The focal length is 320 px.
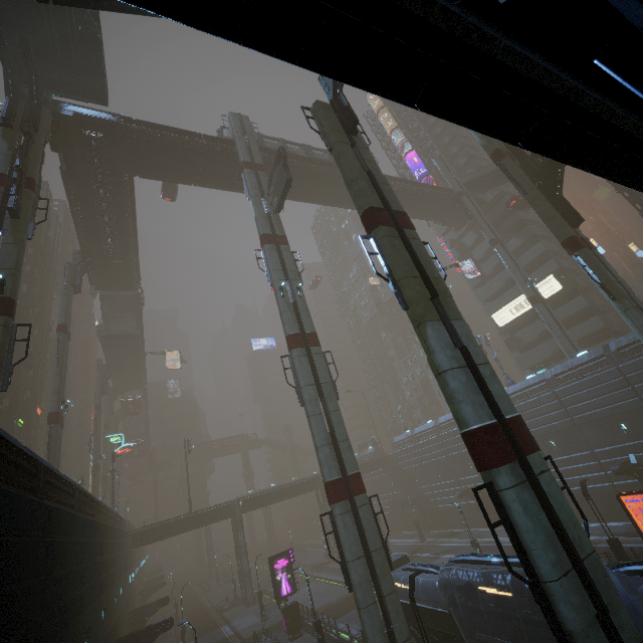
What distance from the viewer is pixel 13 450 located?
28.7 feet

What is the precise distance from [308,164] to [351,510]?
3401 cm

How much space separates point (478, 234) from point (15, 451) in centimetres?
5807

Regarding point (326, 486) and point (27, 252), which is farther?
point (27, 252)

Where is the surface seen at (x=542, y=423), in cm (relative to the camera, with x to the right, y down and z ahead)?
(2341, 1082, 3412)

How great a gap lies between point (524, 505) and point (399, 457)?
164ft

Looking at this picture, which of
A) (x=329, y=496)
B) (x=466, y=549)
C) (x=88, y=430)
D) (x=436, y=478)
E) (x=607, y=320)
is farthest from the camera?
(x=88, y=430)

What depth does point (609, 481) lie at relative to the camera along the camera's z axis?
29297mm

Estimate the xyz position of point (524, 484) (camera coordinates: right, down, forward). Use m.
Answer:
(5.48, 4.40, 8.66)

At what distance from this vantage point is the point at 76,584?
12.5 m

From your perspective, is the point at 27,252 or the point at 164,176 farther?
the point at 27,252

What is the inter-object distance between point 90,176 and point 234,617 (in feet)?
165

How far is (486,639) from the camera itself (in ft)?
45.8

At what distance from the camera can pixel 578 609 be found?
290 inches

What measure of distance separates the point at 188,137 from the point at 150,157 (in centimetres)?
407

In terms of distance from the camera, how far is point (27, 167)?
1981 cm

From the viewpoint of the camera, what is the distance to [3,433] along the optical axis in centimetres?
876

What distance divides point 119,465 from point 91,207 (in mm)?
65190

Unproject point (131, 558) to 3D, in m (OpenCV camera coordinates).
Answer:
(-22.15, 27.53, 37.41)

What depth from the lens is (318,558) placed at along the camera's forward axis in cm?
5528

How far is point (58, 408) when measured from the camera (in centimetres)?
2845

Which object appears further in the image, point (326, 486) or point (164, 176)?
point (164, 176)

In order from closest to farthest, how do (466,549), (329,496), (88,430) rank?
(329,496), (466,549), (88,430)
